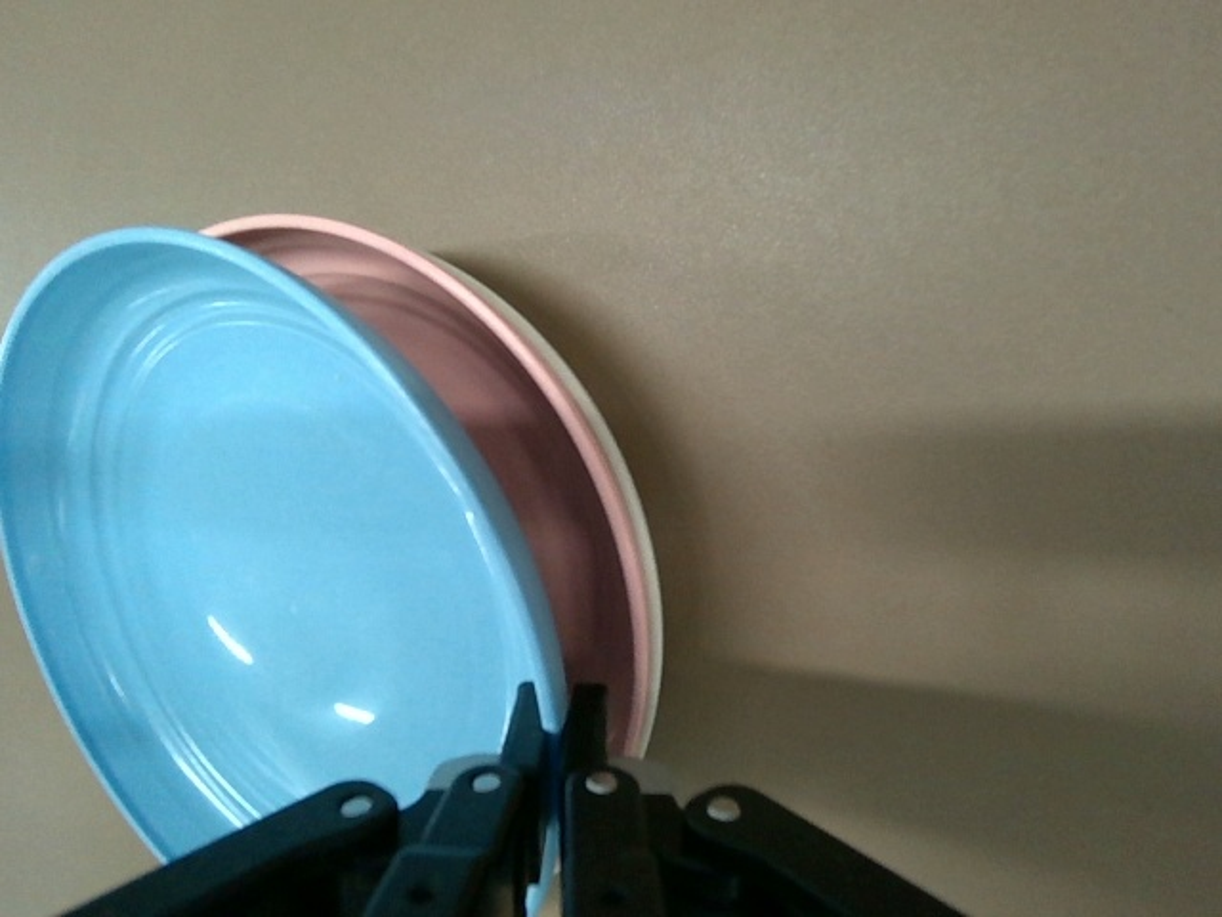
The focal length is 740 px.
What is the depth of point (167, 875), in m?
0.096
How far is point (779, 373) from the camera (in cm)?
18.0
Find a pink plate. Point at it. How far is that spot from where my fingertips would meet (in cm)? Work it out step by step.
Where the fingertips would meet: at (567, 730), depth ≈ 16.4 cm
Pink plate: at (545, 459), depth ≈ 18.1 cm
Ahead = object depth - fingertip depth = 18.1 - 16.4 = 1.7 cm
Right of the fingertips ≈ -0.7 cm
Down from the fingertips ≈ -6.0 cm
Total distance = √(ahead² + right² + down²) = √(1.7² + (-0.7)² + (-6.0)²) = 6.3 cm
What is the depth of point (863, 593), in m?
0.180
